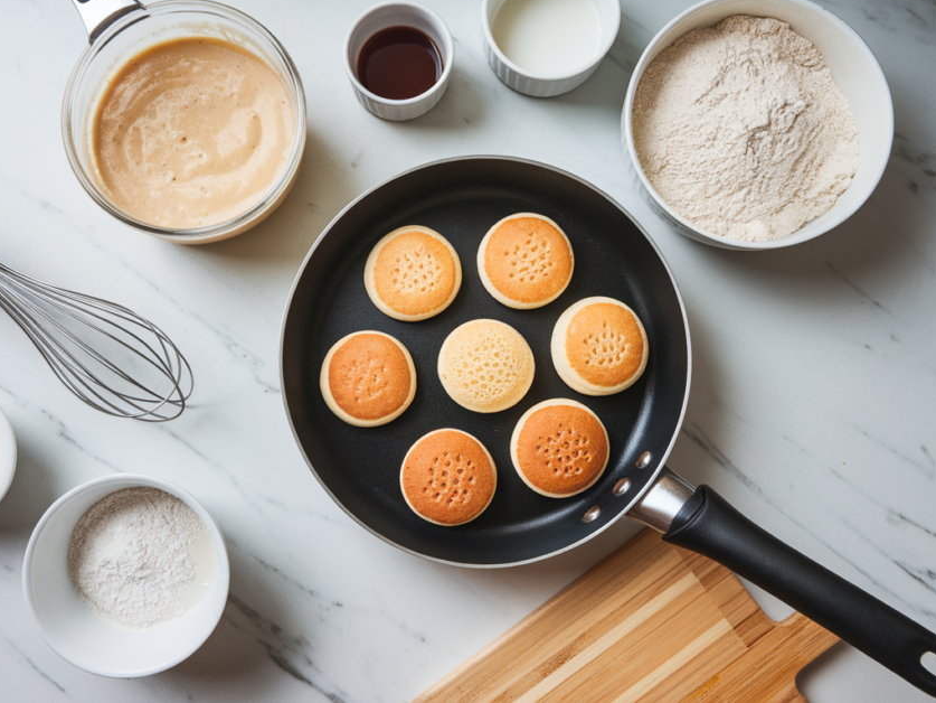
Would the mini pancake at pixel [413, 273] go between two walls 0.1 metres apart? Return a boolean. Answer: True
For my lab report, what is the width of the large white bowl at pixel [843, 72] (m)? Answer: 0.148
